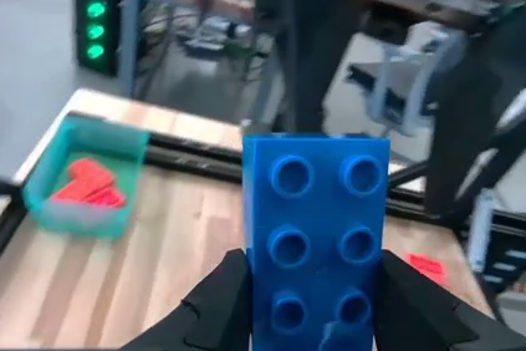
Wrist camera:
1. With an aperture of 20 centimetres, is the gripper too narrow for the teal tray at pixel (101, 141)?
no
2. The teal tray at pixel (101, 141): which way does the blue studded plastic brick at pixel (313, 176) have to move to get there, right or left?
left
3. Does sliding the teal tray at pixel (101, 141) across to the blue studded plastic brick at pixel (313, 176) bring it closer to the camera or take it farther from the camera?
closer
